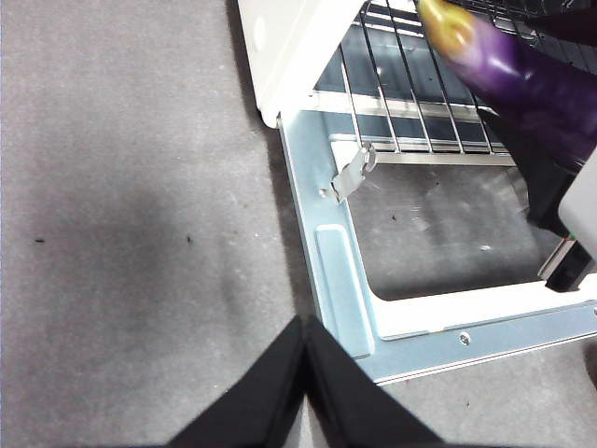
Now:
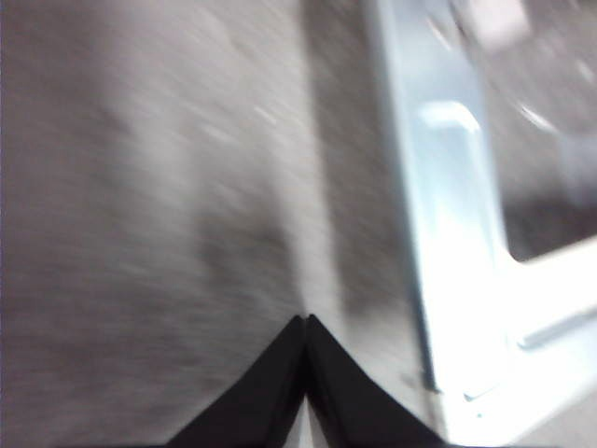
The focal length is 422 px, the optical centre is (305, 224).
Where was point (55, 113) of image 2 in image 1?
[166, 237]
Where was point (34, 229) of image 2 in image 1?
[154, 283]
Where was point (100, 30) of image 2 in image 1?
[185, 204]
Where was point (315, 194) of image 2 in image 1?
[283, 272]
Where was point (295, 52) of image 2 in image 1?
[272, 207]
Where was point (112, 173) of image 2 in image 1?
[187, 261]
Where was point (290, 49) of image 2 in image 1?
[270, 205]
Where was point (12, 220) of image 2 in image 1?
[146, 280]
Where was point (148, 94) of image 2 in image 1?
[204, 228]
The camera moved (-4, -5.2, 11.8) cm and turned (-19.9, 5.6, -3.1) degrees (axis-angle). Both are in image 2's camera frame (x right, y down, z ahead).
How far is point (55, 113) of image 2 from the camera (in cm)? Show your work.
In image 1: (166, 237)
Lens distortion: small
Without the rotation = (166, 237) rotated by (19.9, -5.6, 3.1) degrees = (112, 73)
Parallax in x = 112 − 55 = 57 px
Pixels from centre = 112 − 305 = -193 px
Depth = (focal length × move right − pixels from centre × move ahead) ÷ parallax = (422 × (-4) − (-193) × 11.8) ÷ 57 = (-1688 − (-2277.4)) ÷ 57 = 589.4 ÷ 57 = 10.3 cm
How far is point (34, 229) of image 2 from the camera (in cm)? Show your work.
In image 1: (154, 283)
Lens distortion: small
Without the rotation = (154, 283) rotated by (19.9, -5.6, 3.1) degrees = (103, 124)
Parallax in y = 124 − 229 = -105 px
Pixels from centre = 124 − 224 = -100 px
Depth = (focal length × move down − pixels from centre × move ahead) ÷ parallax = (422 × (-5.2) − (-100) × 11.8) ÷ (-105) = (-2194.4 − (-1180)) ÷ (-105) = -1014.4 ÷ (-105) = 9.7 cm
